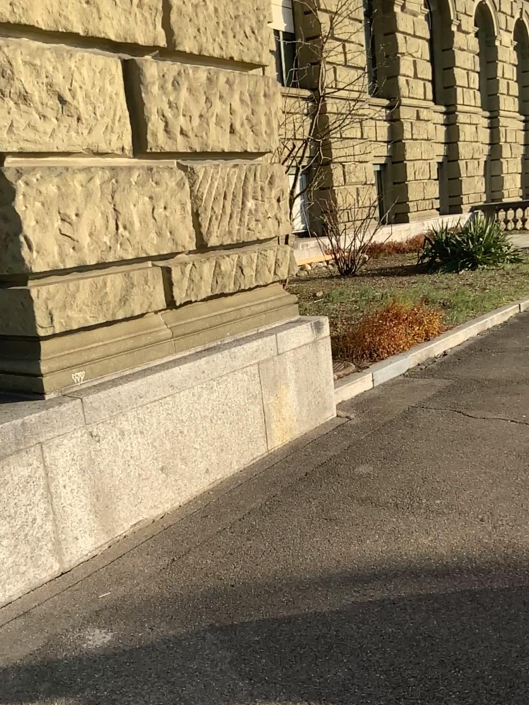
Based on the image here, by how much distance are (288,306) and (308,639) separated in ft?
8.14

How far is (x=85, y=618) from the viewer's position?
2.73 metres

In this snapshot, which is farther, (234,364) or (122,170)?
(234,364)

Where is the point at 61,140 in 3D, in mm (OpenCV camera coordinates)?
(-901, -942, 3230)

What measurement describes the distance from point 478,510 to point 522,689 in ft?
4.03

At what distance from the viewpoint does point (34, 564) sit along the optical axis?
9.86ft

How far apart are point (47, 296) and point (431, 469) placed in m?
2.13

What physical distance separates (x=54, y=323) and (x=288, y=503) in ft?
4.66

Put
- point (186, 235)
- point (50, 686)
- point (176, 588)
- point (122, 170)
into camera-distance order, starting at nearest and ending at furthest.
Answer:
point (50, 686) → point (176, 588) → point (122, 170) → point (186, 235)

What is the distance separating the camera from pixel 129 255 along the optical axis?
11.7ft

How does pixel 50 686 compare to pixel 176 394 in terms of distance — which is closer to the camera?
pixel 50 686

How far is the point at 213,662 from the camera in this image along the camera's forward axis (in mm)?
2401

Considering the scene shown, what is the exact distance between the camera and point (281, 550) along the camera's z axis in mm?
3115

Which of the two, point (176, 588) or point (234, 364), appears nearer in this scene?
point (176, 588)

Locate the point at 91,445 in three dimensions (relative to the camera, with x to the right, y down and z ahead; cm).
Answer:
(-77, 42, 325)

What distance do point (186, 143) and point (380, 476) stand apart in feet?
6.70

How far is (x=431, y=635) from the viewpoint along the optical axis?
2.43m

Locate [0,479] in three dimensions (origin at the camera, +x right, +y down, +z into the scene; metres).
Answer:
(-1.04, 0.50, 2.87)

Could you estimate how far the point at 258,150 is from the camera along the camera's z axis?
4.33 meters

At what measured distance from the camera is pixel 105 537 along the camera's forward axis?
332 cm

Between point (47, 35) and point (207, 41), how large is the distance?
104cm

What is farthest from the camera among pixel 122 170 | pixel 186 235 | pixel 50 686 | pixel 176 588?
pixel 186 235

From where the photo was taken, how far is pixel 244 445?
4.17 meters
